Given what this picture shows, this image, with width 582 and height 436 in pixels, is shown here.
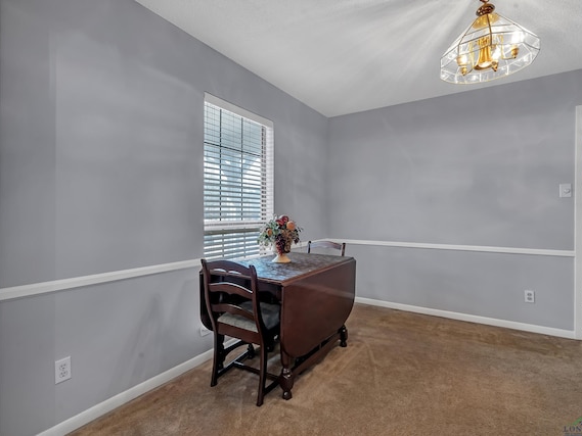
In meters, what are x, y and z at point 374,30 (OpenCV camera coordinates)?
(0.59, -1.32, 2.14)

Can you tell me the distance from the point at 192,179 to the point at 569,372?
10.0ft

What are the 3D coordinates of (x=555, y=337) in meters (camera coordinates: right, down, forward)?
(2.44, 1.11, 2.86)

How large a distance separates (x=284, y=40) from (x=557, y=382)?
3.08 m

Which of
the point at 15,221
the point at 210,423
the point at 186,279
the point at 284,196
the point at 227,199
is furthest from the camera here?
the point at 284,196

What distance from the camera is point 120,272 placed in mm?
1772

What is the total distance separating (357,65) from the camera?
2.69 m

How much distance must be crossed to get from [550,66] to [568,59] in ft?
0.43

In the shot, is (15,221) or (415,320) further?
(415,320)

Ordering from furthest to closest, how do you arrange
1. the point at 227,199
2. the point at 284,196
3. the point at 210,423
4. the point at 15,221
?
the point at 284,196
the point at 227,199
the point at 210,423
the point at 15,221

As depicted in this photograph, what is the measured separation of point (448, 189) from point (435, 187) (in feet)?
0.45

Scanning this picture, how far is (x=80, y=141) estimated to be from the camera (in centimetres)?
161

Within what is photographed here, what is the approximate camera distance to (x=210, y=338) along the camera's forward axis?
2371mm

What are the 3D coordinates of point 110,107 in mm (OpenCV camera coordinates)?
(-1051, -644, 1745)

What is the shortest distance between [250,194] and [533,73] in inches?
113

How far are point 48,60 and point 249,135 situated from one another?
1.59m

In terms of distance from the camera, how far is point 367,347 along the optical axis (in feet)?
8.51

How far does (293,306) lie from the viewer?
1807 millimetres

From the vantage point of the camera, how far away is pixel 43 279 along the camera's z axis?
1.46 m

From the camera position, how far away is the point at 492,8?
174cm

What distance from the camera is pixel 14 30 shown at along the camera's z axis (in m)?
1.37

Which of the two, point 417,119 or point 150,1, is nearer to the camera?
point 150,1
